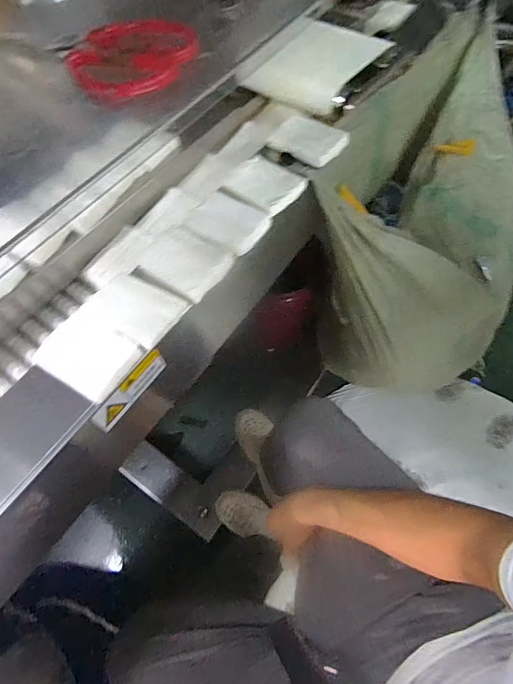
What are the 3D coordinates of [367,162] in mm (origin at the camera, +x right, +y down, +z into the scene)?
(221, -357, 789)

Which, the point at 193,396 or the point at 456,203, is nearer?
the point at 456,203

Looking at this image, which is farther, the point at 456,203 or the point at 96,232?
the point at 456,203

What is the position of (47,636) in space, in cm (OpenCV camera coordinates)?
(-40.1, 56.4, 76.9)

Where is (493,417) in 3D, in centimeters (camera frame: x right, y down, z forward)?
(76.7, 24.6, 129.5)

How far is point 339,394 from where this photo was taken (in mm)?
1342

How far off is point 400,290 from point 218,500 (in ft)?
2.267

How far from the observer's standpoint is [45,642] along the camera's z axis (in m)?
0.765

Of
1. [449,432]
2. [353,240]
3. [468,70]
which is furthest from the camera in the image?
[449,432]

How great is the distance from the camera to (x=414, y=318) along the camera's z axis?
0.871 metres

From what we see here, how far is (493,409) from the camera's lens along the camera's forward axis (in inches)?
51.52

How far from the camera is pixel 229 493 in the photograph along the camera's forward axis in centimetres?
105.4

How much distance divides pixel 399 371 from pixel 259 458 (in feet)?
1.423

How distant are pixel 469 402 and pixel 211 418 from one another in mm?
856

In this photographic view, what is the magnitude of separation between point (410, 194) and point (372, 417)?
0.698m

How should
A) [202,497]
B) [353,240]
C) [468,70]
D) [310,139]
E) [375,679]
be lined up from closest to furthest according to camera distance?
[375,679], [310,139], [353,240], [468,70], [202,497]

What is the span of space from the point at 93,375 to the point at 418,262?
24.00 inches

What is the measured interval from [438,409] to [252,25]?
1.205m

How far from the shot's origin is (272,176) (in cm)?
56.2

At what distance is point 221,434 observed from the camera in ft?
4.384

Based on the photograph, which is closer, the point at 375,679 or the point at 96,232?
the point at 375,679

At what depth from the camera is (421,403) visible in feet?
4.334

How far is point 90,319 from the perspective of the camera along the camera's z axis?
0.453 m
